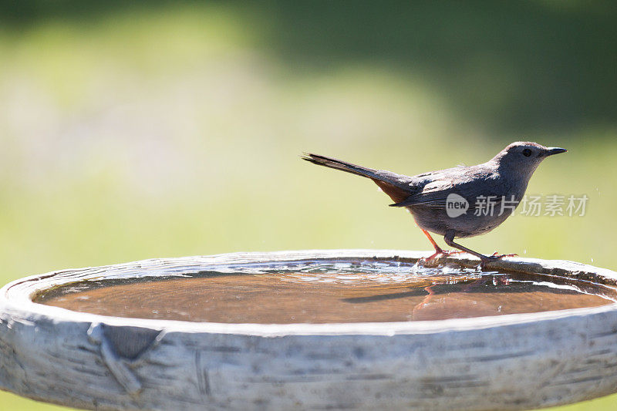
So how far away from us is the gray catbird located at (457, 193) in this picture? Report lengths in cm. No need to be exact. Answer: 78 cm
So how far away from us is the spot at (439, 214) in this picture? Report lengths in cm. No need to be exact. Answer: 79 cm
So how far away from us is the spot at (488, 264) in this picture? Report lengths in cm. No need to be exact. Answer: 76 cm
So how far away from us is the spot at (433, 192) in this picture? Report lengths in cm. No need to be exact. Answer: 78 cm
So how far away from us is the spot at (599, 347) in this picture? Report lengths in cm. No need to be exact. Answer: 54 cm
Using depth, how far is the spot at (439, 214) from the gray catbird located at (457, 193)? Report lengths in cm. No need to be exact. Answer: 2 cm
